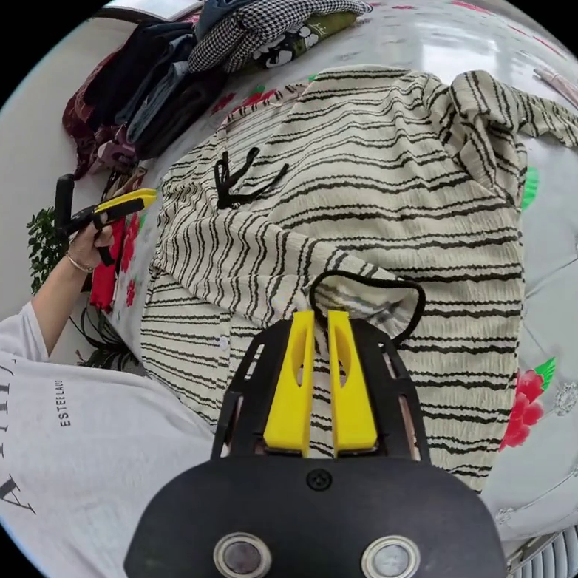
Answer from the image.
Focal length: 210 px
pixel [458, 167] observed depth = 129 mm
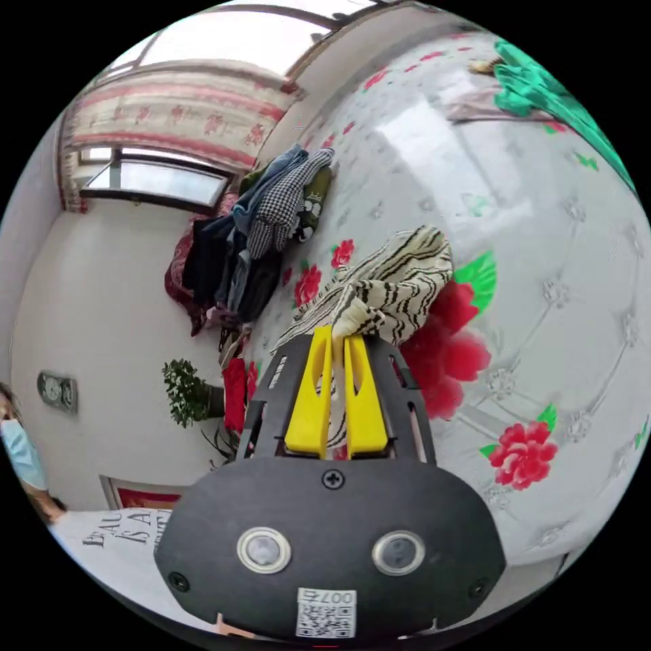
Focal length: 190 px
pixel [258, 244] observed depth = 657 mm
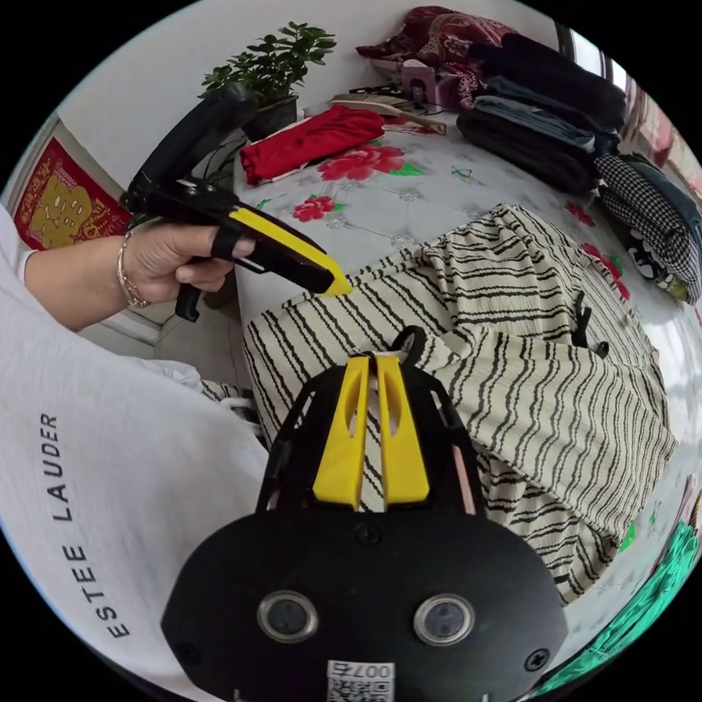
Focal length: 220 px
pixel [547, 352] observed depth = 182 mm
